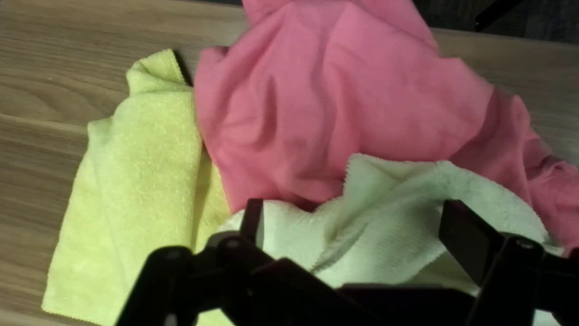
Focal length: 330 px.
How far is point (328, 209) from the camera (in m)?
0.200
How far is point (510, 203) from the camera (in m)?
0.182
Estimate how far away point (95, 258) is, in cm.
26.4
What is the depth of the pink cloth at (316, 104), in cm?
21.3
